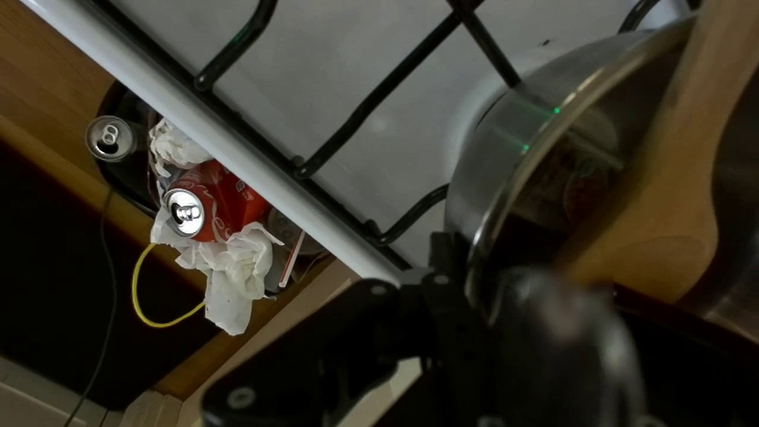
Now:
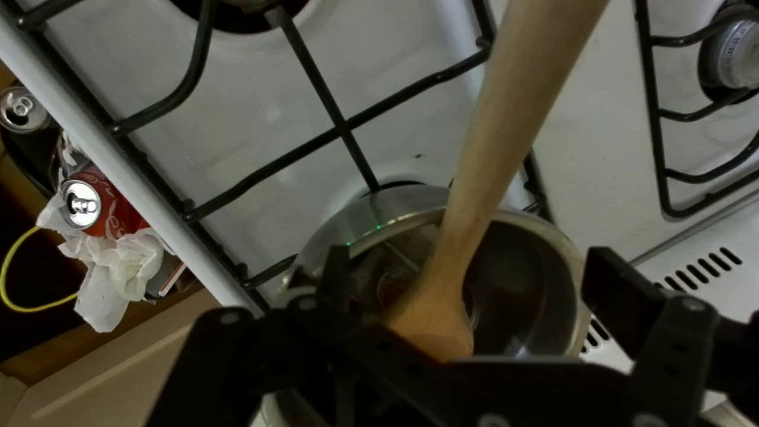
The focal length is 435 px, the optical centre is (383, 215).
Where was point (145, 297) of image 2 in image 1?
[265, 294]
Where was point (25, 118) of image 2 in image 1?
[114, 146]
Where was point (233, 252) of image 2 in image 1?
[356, 209]
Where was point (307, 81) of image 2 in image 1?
out of view
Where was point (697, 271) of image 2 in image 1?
out of view
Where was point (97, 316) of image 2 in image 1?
[227, 320]
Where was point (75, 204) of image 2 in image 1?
[179, 213]
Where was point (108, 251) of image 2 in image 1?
[221, 255]
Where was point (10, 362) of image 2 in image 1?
[163, 381]
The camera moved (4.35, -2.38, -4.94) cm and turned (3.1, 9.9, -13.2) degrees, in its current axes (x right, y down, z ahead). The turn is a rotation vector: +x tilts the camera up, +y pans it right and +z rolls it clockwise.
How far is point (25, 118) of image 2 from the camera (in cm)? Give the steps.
Same point in image 1: (114, 146)
Lens distortion: small
Corrected for the turn = (114, 146) rotated by (-3.1, -9.9, 13.2) degrees = (26, 87)
Disparity in y = 87 - 118 = -31 px
Pixels from centre = 87 - 215 = -128 px
Depth = (focal length * move down - pixels from centre * move ahead) / disparity = (435 * (-2.38) - (-128) * (-4.94)) / (-31) = (-1035.3 - 632.32) / (-31) = -1667.62 / (-31) = 53.8 cm
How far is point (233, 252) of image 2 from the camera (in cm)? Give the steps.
Same point in image 1: (356, 209)
Lens distortion: small
Corrected for the turn = (356, 209) rotated by (-3.1, -9.9, 13.2) degrees = (279, 218)
Disparity in x = 279 - 233 = 46 px
Pixels from centre = 279 - 383 = -104 px
Depth = (focal length * move right - pixels from centre * move ahead) / disparity = (435 * 4.35 - (-104) * (-4.94)) / 46 = (1892.25 - 513.76) / 46 = 1378.49 / 46 = 30.0 cm
